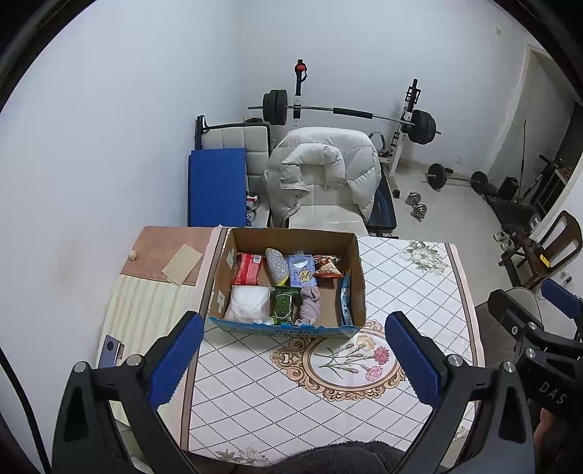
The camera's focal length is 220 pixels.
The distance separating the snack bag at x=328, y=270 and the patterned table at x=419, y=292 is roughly 30.0 centimeters.
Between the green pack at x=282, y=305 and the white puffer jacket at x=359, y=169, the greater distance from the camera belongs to the white puffer jacket.
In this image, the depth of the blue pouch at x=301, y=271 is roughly 58.7 centimeters.
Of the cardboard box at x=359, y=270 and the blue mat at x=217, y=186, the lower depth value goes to the cardboard box.
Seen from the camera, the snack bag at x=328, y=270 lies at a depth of 56.0 centimeters.
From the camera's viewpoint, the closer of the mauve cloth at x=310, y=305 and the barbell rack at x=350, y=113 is the mauve cloth.
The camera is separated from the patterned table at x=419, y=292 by 58.3 centimeters.
